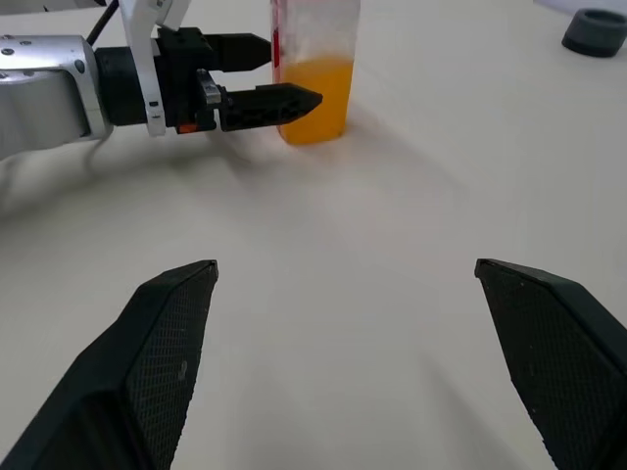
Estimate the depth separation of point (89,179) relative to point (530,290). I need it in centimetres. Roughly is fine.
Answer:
20 cm
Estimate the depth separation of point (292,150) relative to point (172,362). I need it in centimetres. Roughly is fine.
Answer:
24 cm
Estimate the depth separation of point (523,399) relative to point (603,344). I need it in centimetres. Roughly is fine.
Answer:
2 cm
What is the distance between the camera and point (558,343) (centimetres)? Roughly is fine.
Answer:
7 cm
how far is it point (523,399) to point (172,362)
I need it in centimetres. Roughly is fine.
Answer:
7 cm
